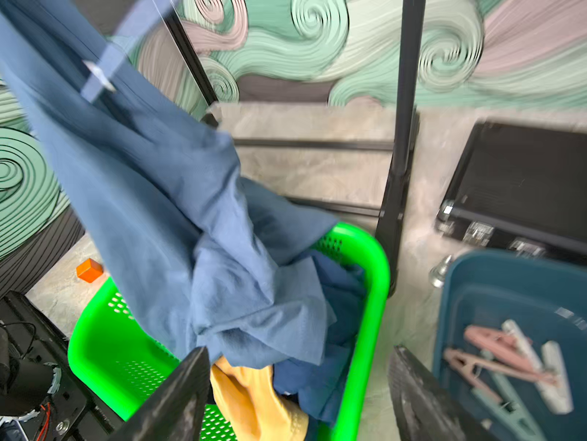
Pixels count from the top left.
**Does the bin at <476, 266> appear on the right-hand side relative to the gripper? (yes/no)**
yes

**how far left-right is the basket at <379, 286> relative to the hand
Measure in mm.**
Approximately 90 millimeters to the right.

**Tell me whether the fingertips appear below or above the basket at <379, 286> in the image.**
The fingertips appear below the basket at <379, 286> in the image.

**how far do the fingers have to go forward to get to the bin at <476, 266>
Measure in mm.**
Approximately 182 millimeters.

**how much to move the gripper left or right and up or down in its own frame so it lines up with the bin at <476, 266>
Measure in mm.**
You'd move 218 millimeters to the right and 94 millimeters down.

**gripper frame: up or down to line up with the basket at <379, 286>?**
It's down.

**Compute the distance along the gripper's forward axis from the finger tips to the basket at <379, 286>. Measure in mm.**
Approximately 145 millimeters.

